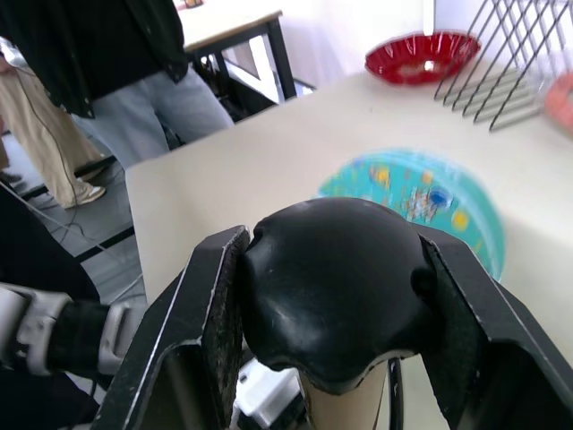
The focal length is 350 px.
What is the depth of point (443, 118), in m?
0.596
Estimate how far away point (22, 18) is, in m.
0.812
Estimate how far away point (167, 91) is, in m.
1.057
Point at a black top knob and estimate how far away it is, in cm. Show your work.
Position in the image: (335, 270)
Edges: (244, 329), (423, 255)
Apparent size = √((423 − 244)² + (329 − 255)²) = 194 px
True size ≈ 4.2 cm
Distance = focal length × true size / apparent size = 350 × 4.2 / 194 = 7.6 cm
